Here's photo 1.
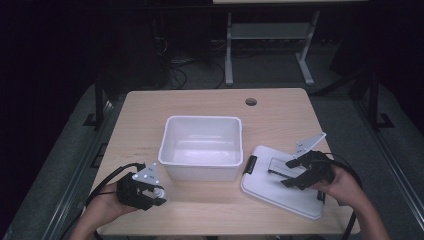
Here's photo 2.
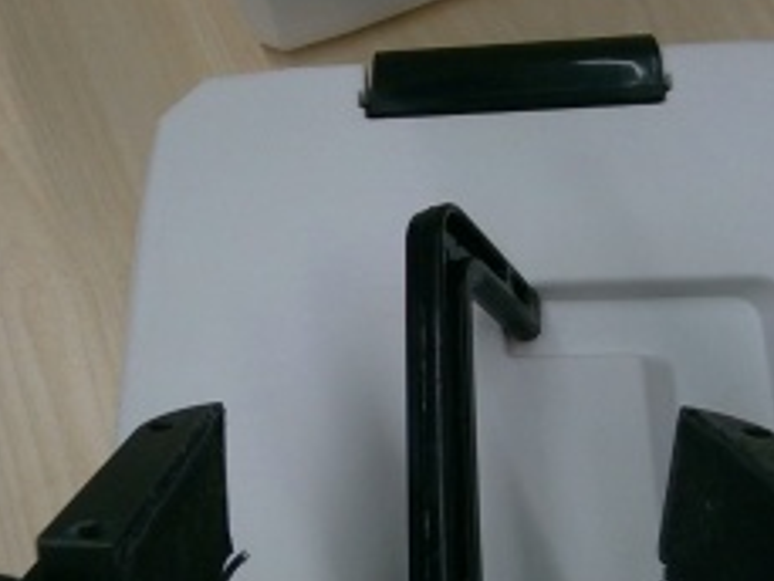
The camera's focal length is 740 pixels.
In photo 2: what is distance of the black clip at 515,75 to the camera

17.0 cm

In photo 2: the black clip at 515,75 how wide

1.6 cm

